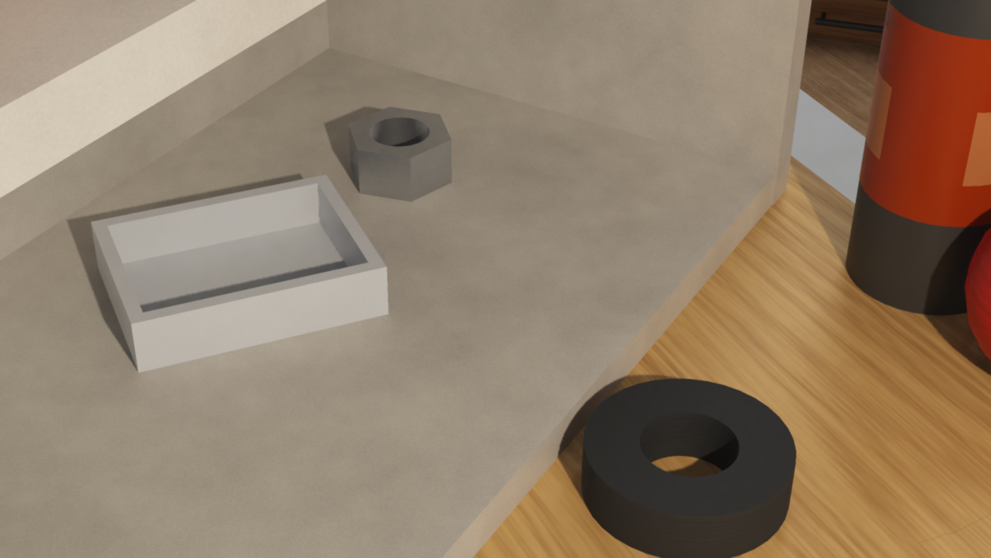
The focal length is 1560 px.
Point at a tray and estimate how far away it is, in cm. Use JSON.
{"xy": [237, 260], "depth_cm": 58.8}
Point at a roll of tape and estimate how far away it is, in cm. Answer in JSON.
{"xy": [683, 503], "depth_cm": 47.8}
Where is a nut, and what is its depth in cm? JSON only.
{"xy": [400, 154], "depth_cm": 62.1}
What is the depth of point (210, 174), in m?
0.65
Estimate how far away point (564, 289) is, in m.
0.58
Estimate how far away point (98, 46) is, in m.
0.27
